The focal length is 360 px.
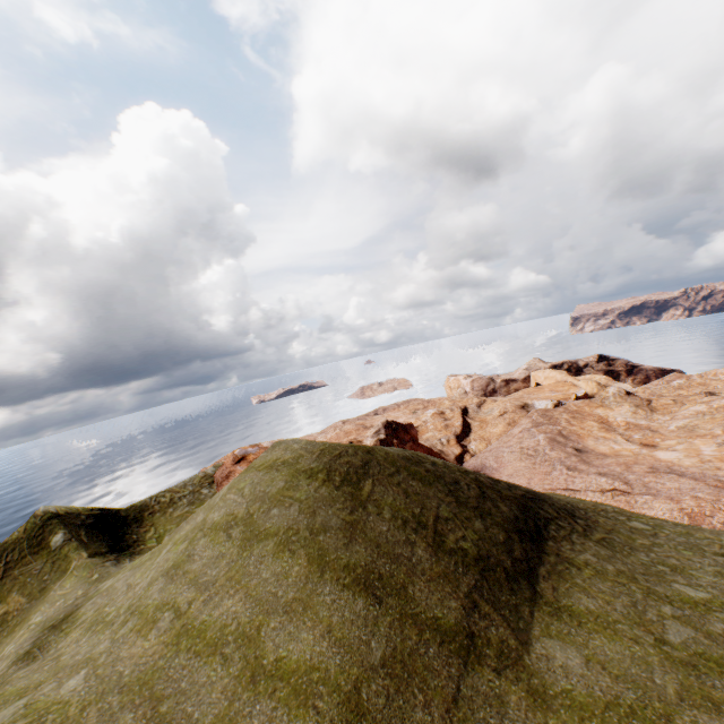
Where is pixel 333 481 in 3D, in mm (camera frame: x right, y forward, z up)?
(-1167, 14648, -4829)

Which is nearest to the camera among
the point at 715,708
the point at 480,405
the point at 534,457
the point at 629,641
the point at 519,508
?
the point at 715,708

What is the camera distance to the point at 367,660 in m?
8.89

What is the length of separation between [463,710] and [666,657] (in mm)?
6040

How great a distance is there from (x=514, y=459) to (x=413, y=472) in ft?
91.4

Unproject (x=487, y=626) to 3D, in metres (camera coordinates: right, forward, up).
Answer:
(3.49, 10.11, -7.38)

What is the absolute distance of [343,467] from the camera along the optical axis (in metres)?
15.5

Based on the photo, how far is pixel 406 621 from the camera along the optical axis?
389 inches

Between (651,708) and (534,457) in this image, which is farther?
(534,457)

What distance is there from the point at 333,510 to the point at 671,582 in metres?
12.8

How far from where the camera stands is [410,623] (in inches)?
387

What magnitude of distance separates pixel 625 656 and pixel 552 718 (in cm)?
306

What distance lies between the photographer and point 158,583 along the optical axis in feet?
42.4

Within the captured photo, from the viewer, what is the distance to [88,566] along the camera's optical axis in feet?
71.0

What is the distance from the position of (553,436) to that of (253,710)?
38330 mm

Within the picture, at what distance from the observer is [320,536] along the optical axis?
12289 mm

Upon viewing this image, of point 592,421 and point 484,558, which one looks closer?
point 484,558

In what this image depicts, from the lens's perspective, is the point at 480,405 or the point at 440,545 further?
the point at 480,405

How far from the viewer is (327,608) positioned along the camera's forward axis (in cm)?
1016

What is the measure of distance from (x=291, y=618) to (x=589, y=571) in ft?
35.1

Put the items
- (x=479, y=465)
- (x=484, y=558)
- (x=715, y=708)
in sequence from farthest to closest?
(x=479, y=465) → (x=484, y=558) → (x=715, y=708)

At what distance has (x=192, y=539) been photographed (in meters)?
14.4

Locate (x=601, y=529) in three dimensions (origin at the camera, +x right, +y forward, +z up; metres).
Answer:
(11.58, 17.52, -8.13)
